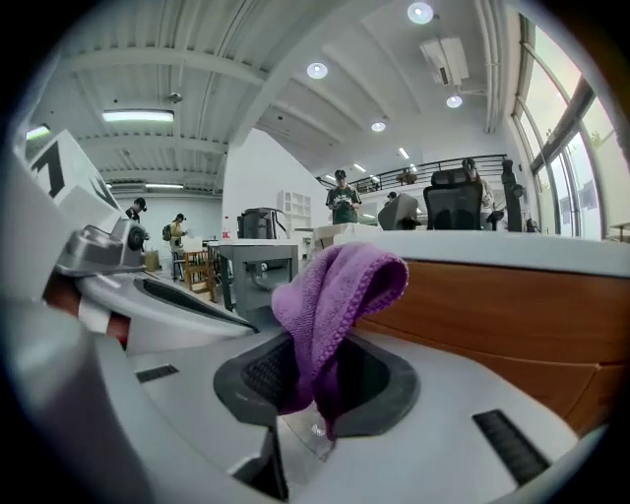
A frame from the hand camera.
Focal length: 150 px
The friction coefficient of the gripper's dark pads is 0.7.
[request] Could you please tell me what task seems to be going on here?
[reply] Picking up or moving a cloth
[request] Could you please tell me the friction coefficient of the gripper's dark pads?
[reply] The friction coefficient of the gripper's dark pads is 0.7.
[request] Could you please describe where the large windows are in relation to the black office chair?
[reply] The large windows are to the right of the black office chair.
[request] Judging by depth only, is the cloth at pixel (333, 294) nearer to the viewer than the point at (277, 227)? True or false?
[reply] true
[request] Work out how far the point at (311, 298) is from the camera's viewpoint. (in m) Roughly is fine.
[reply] 0.09 m
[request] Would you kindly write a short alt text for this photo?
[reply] A fisheye wrist-camera view of a gripper holding a fabric item in a bright, high-ceilinged workspace with several people in the background.
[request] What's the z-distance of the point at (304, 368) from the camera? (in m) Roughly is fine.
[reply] 0.09 m
